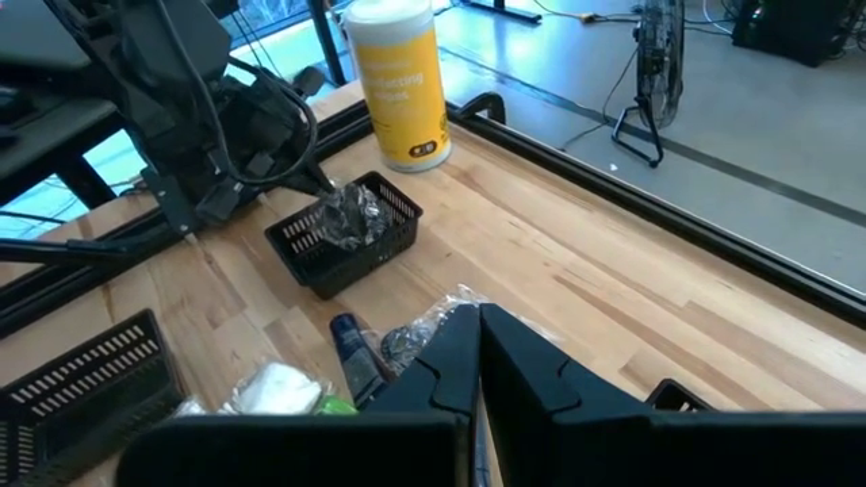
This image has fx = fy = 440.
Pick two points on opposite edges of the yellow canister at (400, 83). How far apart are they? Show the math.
Real size: about 9.9 cm
Edge pixels: (364, 88), (440, 78)
Size in the image = sqrt((440 - 364)^2 + (88 - 78)^2) = 77 px
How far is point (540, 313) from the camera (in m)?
0.451
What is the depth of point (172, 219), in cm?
59.6
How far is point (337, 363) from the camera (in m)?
0.439
